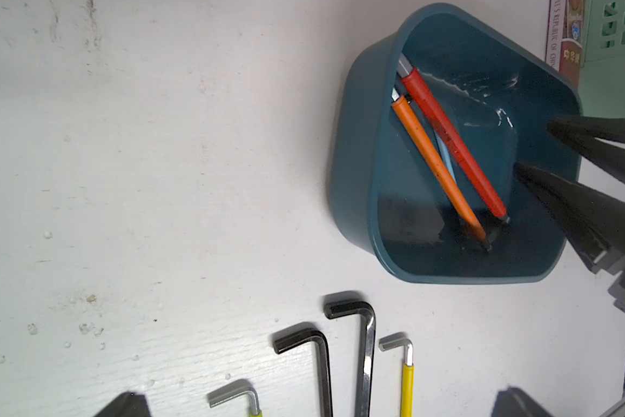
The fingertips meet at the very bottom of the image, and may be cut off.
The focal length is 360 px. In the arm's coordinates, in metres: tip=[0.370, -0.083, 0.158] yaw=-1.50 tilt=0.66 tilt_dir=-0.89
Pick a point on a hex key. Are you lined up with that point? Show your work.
Hex key: pixel (284, 344)
Spot straight below the gripper: (192, 266)
Error right in the image ≈ 0.059 m
Error up in the image ≈ -0.061 m
Image right, in the arm's axes = (cos(yaw), sin(yaw)) = (cos(-1.50), sin(-1.50)) = (0.071, -0.997)
Image up, in the arm's axes = (-sin(yaw), cos(yaw)) = (0.997, 0.071)
Move = error right * image right + error up * image up = 0.059 * (0.071, -0.997) + (-0.061) * (0.997, 0.071) = (-0.057, -0.063) m
Goal = tip + move = (0.370, -0.083) + (-0.057, -0.063) = (0.313, -0.146) m
Length of the move = sqrt((-0.057)^2 + (-0.063)^2) = 0.085 m
Lined up (within 0.02 m)? 0.085 >= 0.02, so no
